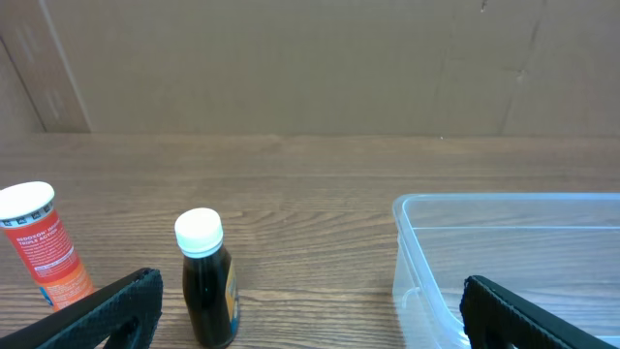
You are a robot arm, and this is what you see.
Measured left/right from the fingertips, the white cap at (x=25, y=200) sits 171 millimeters left.
The forward offset of the white cap at (x=25, y=200) from the gripper's fingertips along the gripper's axis is 90 millimeters.
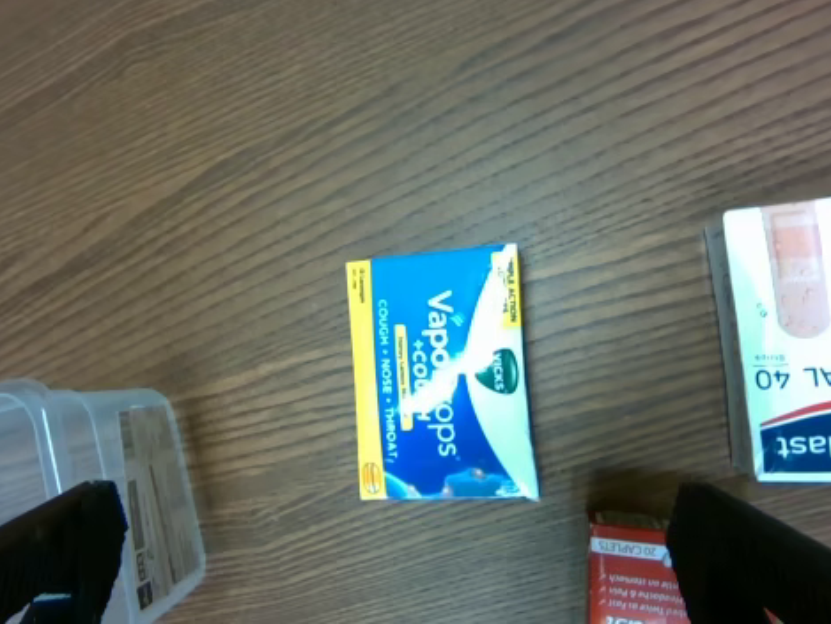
Measured left/right from the fingertips, the blue box at (x=438, y=378) sits 22 millimeters right.
The forward offset of the blue box at (x=438, y=378) from the gripper's fingertips along the gripper's axis is 150 millimeters.
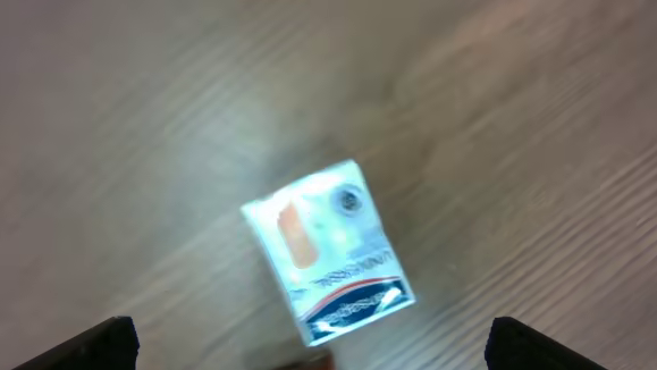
Measured left/right from the fingertips, the white box at (x=327, y=250) sits 13 millimeters right.
The forward offset of the white box at (x=327, y=250) from the gripper's fingertips along the gripper's axis is 140 millimeters.
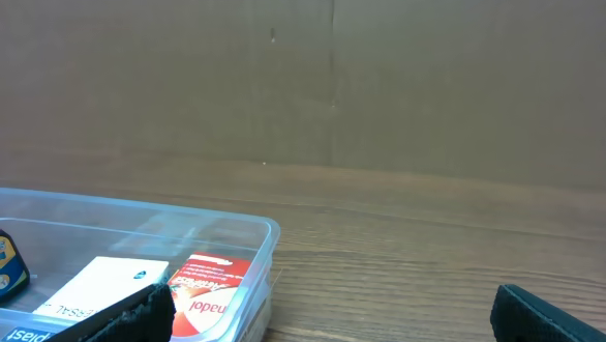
Measured left/right from the fingertips, the red box at (x=210, y=288) sits 92 millimeters left.
The forward offset of the red box at (x=210, y=288) from the gripper's fingertips along the gripper's axis is 129 millimeters.
